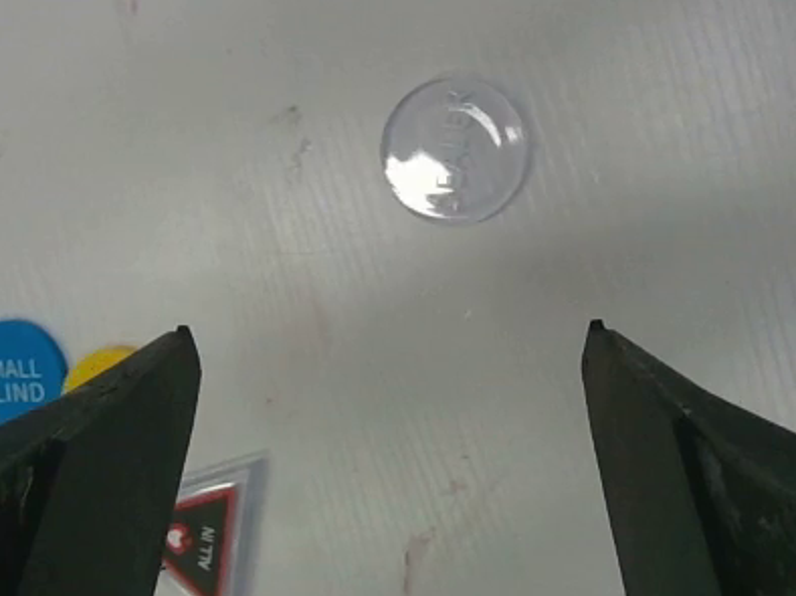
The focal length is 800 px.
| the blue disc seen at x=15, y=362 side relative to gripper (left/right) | left |
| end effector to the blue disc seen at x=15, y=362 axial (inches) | 3.6 |
